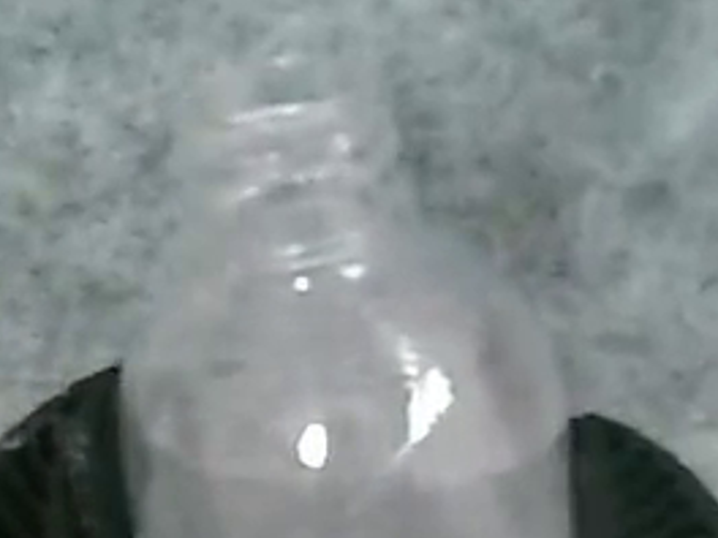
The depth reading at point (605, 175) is 5 inches.
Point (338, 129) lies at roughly 5 inches from the camera.
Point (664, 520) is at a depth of 4 inches.
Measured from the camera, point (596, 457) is 5 inches away.
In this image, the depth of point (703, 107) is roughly 5 inches.
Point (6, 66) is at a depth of 5 inches.
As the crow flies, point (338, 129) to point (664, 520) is 2 inches.
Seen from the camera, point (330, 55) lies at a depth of 5 inches.
